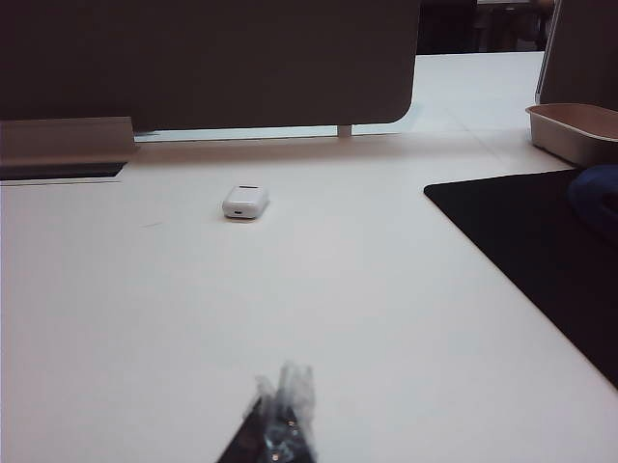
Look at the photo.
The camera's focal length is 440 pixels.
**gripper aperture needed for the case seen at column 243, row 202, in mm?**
53 mm, roughly.

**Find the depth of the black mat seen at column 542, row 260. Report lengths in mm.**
I'd estimate 395 mm.

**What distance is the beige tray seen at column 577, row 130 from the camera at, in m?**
The depth is 0.549 m.

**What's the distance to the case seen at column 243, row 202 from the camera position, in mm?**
Looks like 472 mm.

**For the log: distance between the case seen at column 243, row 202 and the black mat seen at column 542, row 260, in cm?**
About 29.6 cm apart.

